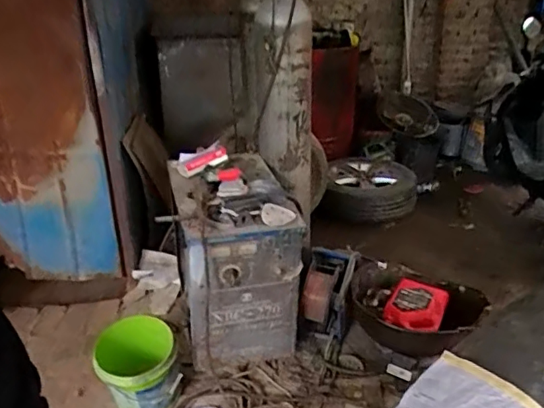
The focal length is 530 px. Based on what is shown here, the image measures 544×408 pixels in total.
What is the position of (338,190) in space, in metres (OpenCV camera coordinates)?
(0.349, -0.069, 2.812)

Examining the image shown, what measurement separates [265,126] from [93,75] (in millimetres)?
716

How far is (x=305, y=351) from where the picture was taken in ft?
6.544

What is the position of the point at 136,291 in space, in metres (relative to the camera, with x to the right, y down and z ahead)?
(-0.602, 0.387, 2.372)

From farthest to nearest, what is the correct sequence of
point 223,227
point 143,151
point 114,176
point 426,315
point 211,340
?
point 143,151 > point 114,176 > point 426,315 > point 211,340 > point 223,227

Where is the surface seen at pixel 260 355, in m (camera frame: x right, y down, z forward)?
(-0.039, 0.530, 1.864)

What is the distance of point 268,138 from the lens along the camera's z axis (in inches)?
85.38

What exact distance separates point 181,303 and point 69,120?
2.777ft

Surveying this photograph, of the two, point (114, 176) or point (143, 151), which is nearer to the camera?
point (114, 176)

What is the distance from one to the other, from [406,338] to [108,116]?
4.916 feet

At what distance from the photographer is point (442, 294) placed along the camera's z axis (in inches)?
81.29

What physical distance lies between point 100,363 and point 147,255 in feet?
2.694

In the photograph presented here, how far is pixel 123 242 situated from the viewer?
2285 millimetres

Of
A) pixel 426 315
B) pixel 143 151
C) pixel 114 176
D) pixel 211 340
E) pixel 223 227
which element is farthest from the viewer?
pixel 143 151

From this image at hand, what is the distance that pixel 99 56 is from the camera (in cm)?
214.6

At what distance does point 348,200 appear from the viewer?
2.814 m

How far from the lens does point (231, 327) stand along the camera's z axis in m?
1.784

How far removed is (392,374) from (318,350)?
13.25 inches

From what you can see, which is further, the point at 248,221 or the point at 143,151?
the point at 143,151

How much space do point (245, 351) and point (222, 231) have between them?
0.470 m

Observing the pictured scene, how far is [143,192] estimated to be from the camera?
2.448 m

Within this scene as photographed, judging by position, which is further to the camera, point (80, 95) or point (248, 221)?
point (80, 95)

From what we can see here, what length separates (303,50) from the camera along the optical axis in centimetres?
203.0
